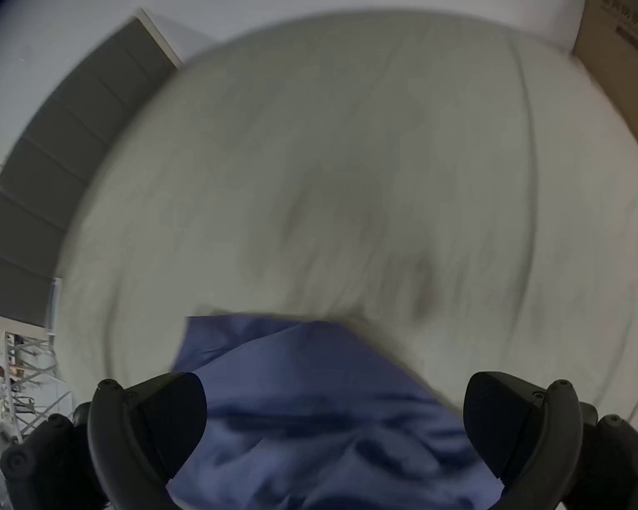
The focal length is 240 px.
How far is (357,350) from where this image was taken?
149 millimetres

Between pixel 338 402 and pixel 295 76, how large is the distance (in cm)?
38.4

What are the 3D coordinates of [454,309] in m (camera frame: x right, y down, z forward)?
(0.092, 0.037, 0.141)

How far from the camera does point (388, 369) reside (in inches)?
5.51

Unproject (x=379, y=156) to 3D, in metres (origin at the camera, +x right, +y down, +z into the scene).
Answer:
(0.053, -0.088, 0.195)

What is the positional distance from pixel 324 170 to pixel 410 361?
0.17 meters

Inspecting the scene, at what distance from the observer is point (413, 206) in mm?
173

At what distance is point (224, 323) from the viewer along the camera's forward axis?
17.9cm

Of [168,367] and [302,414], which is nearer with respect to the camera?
[302,414]

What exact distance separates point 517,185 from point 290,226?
0.21 meters

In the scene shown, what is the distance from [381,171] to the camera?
0.19 meters

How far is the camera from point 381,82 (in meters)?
0.23

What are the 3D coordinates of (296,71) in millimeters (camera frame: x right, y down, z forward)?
(-37, -272, 283)

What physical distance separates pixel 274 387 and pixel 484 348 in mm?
152

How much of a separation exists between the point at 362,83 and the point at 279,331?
0.940ft

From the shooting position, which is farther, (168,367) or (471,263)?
(168,367)

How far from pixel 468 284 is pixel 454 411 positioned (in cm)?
9.0

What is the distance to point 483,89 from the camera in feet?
0.64

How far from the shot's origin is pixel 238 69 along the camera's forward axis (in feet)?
1.12

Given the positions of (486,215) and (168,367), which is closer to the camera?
(486,215)

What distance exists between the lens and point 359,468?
0.12 metres

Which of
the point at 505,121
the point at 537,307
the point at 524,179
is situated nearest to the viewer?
the point at 537,307

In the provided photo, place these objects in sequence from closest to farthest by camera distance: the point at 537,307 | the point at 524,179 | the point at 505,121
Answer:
the point at 537,307 < the point at 524,179 < the point at 505,121
